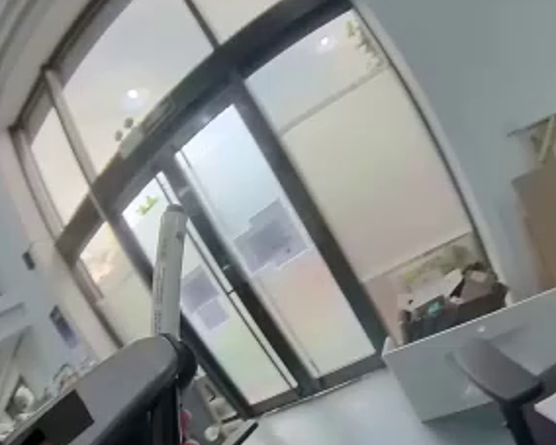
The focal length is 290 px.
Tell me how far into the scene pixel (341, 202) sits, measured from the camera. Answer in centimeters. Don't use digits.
two hundred thirty-eight centimetres
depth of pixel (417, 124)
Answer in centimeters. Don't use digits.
two hundred nine centimetres
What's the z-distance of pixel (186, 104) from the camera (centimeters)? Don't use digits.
two hundred sixty-three centimetres
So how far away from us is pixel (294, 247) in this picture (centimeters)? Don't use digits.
two hundred sixty centimetres
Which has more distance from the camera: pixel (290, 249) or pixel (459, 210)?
pixel (290, 249)
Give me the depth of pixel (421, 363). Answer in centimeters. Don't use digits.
one hundred thirty-seven centimetres
